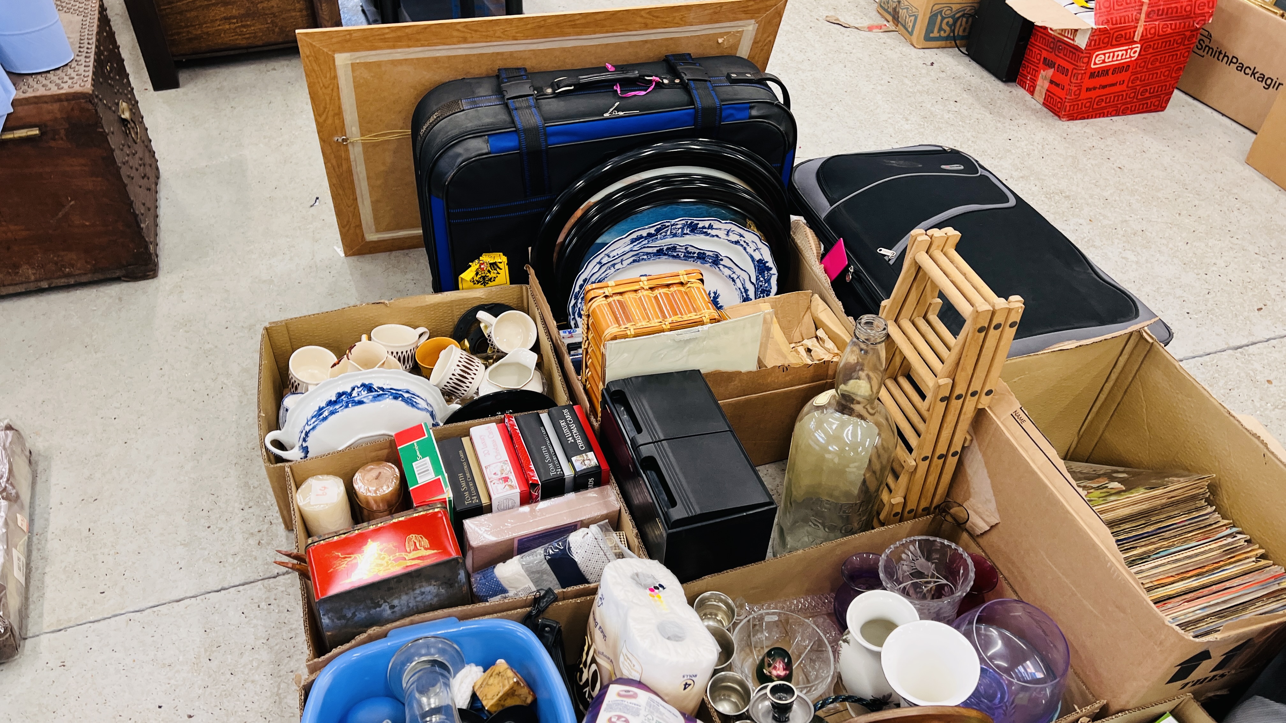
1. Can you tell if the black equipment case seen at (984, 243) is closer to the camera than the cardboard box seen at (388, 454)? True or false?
False
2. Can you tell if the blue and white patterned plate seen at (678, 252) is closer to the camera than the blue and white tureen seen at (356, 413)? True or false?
False
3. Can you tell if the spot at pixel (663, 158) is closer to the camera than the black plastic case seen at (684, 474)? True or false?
False
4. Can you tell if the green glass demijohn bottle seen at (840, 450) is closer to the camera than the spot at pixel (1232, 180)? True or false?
True
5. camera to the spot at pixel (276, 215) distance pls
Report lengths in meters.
I'd estimate 2.05m.
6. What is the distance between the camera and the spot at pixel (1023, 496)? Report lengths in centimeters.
It's roughly 127cm from the lens.
